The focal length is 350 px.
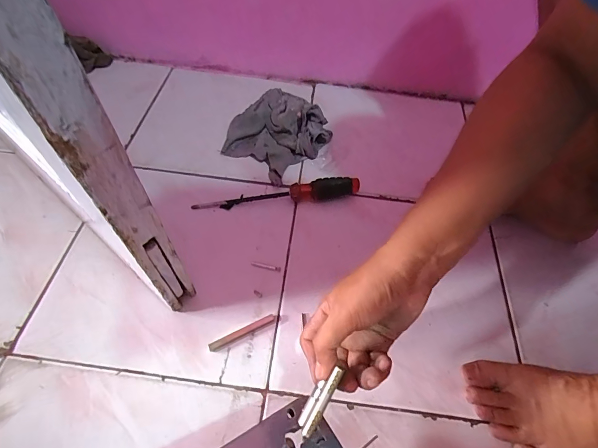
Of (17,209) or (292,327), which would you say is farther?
(17,209)

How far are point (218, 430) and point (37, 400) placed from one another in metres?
0.20

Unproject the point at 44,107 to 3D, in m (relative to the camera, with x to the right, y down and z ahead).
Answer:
(-0.139, -0.063, 0.190)

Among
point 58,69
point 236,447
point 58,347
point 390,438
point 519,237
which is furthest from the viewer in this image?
point 519,237

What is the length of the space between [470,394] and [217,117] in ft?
2.02

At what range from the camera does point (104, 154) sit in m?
0.23

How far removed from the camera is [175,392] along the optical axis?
391 millimetres

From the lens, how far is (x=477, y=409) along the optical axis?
38.8 cm

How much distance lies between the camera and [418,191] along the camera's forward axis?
1.856 feet

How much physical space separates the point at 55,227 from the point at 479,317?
2.003 ft

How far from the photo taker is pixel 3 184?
1.828ft

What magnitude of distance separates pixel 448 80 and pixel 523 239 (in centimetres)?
34.7

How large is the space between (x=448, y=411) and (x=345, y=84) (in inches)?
23.75

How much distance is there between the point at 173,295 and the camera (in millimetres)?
410

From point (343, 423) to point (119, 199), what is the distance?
32.1 cm

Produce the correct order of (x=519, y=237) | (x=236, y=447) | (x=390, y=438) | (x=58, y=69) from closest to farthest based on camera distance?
1. (x=58, y=69)
2. (x=236, y=447)
3. (x=390, y=438)
4. (x=519, y=237)

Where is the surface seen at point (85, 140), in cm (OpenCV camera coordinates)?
(-13.3, -5.2, 21.7)

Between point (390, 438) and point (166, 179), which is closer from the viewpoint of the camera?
point (390, 438)

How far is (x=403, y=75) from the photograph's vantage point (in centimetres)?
69.1

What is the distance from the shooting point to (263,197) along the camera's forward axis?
1.756 ft

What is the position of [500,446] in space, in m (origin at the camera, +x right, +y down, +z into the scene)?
(0.216, 0.239, 0.372)

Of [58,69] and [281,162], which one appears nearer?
[58,69]

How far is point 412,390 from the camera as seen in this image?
0.40 m
